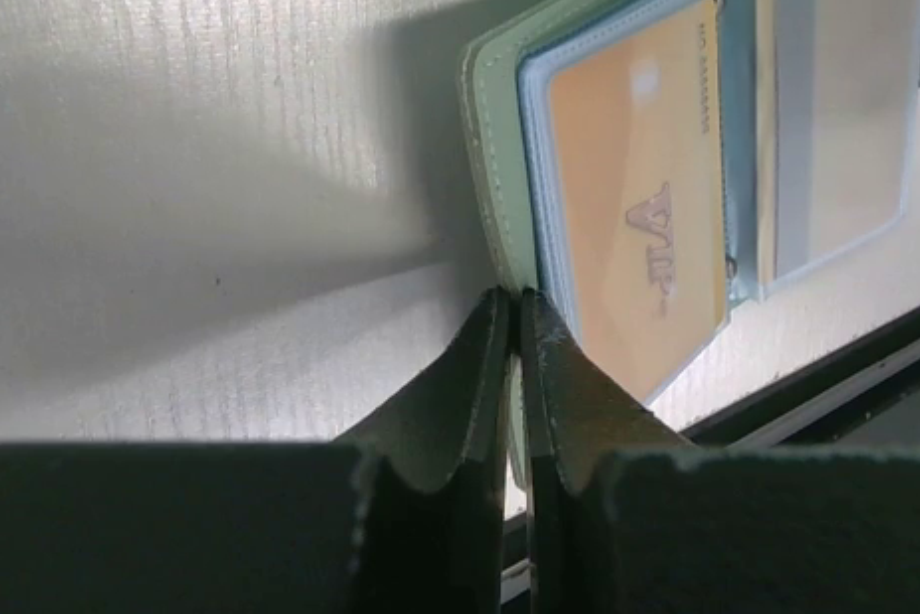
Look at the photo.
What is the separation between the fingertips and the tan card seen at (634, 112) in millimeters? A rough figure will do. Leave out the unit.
45
